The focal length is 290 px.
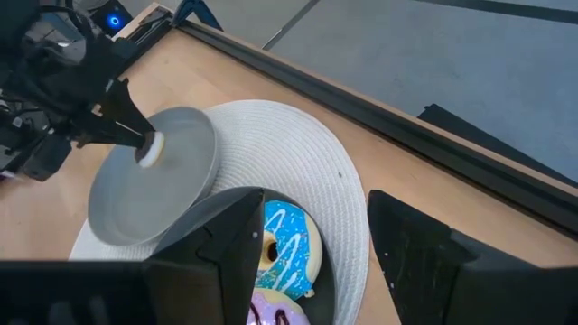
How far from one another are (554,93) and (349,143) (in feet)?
3.884

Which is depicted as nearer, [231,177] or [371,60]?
[231,177]

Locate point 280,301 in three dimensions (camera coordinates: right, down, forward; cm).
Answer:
(-0.4, 9.3, 19.5)

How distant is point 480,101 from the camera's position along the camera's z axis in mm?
1122

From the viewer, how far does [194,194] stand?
1.095 feet

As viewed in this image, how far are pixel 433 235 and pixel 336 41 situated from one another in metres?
1.712

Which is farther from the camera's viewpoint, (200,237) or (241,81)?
(241,81)

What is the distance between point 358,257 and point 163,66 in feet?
1.575

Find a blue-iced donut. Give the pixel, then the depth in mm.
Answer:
[288,248], 217 mm

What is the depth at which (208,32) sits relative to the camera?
51.2 centimetres

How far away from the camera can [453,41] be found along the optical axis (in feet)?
4.345

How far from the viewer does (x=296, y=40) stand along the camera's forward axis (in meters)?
1.759

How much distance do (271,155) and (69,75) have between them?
8.10 inches

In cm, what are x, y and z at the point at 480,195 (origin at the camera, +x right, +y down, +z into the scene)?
(14.9, 2.6, 22.5)

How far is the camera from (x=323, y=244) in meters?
0.228

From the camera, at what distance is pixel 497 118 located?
1064mm

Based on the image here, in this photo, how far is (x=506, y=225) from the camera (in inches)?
8.10

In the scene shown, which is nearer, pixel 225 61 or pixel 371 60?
pixel 225 61
